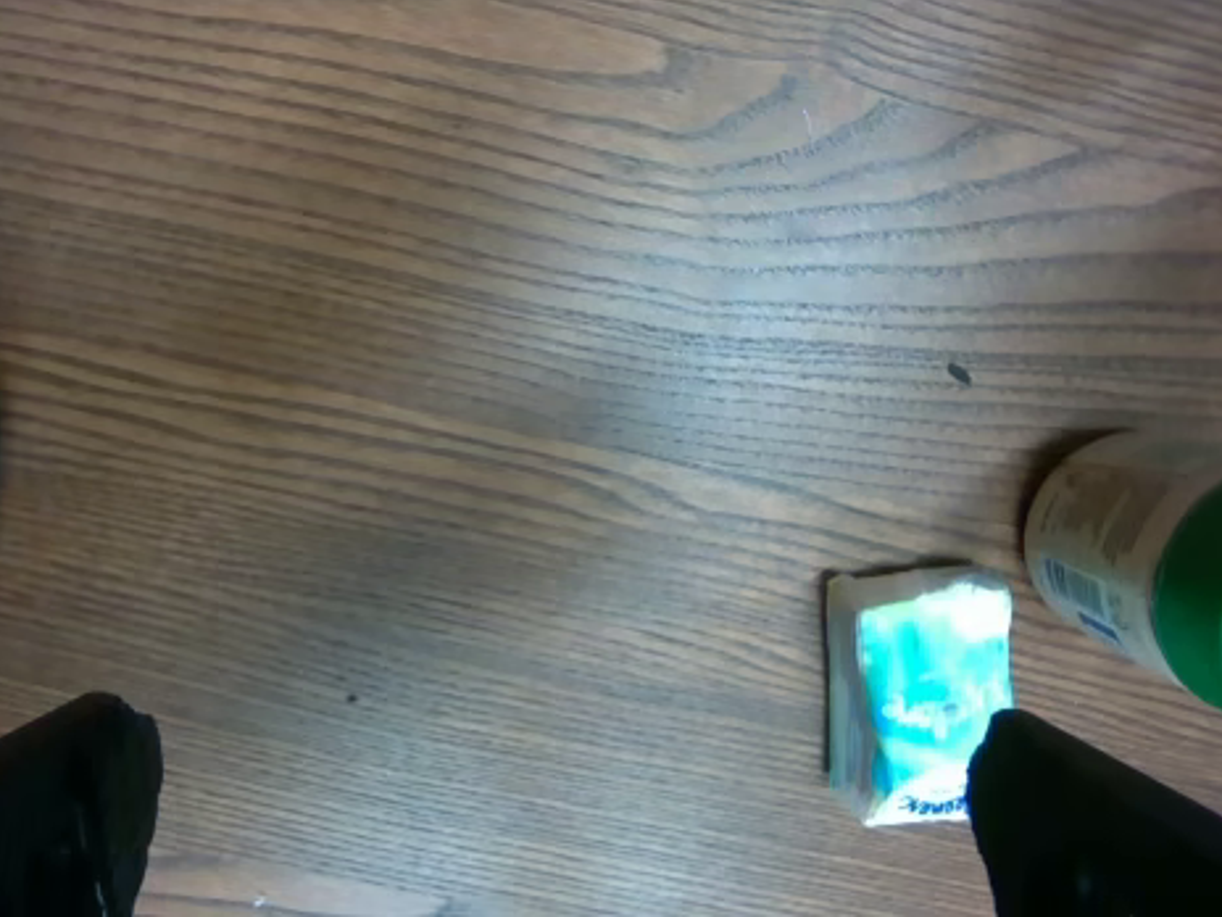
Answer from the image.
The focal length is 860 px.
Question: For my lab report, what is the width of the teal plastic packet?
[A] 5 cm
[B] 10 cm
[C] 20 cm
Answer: [A] 5 cm

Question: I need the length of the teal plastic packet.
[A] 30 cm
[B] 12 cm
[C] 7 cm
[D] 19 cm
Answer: [C] 7 cm

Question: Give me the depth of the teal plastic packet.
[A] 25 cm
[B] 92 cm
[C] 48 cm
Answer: [A] 25 cm

